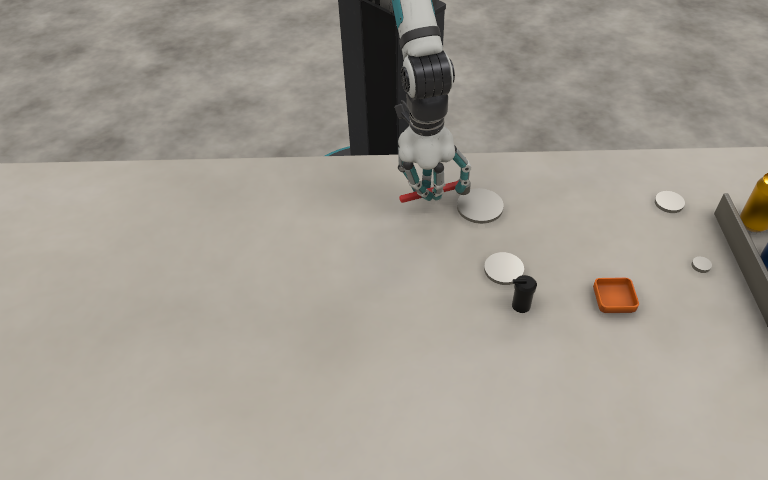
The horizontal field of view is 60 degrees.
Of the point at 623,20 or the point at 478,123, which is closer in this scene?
the point at 478,123

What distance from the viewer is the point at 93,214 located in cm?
131.2

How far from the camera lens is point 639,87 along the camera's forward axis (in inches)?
117.45

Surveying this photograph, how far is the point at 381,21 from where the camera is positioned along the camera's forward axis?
1738 millimetres

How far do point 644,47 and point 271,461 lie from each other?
293.6cm

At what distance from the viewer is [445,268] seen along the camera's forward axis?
119.3cm

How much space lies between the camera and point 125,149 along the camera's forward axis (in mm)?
2787

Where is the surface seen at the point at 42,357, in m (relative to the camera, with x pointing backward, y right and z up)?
(-1.089, -0.561, -0.193)

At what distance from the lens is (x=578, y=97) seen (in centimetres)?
294.5

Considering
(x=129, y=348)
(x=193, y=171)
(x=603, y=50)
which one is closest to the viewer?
(x=129, y=348)

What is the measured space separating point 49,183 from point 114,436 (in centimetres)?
63.6

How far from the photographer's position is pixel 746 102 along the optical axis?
2887mm

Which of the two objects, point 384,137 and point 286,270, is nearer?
point 286,270

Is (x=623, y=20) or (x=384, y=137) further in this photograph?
(x=623, y=20)

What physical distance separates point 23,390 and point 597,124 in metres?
2.413

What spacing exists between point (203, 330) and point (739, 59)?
297.8cm

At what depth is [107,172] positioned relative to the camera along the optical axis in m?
1.397

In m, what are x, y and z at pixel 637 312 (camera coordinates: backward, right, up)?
(-1.117, 0.427, -0.122)

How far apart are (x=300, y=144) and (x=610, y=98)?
1.380 meters

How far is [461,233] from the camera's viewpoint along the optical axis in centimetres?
125.0

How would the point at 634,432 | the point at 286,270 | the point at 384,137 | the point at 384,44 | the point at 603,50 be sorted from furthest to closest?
1. the point at 603,50
2. the point at 384,137
3. the point at 384,44
4. the point at 286,270
5. the point at 634,432

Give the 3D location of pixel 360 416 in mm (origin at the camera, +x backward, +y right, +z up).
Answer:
(-1002, -36, -267)

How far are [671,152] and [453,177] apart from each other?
46.5 cm
